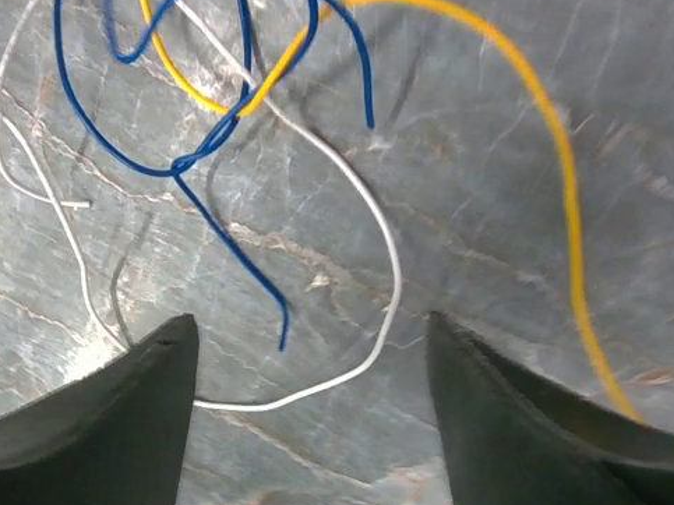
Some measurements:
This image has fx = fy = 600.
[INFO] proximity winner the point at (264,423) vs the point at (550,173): the point at (550,173)
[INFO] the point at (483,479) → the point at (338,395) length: 10.1cm
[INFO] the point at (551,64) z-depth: 14.1cm
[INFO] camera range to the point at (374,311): 17.9cm
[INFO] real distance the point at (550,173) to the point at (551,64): 2.6cm
